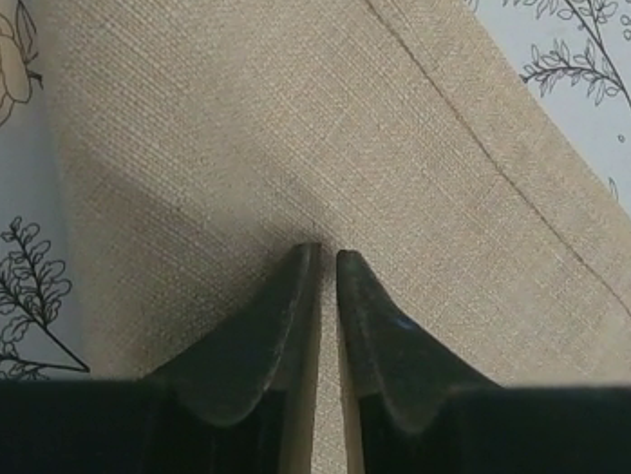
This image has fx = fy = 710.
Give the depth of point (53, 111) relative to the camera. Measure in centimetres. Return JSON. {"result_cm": 12.1}
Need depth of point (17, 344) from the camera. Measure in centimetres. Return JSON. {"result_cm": 12.8}
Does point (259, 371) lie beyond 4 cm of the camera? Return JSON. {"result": true}
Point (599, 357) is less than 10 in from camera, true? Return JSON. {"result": true}
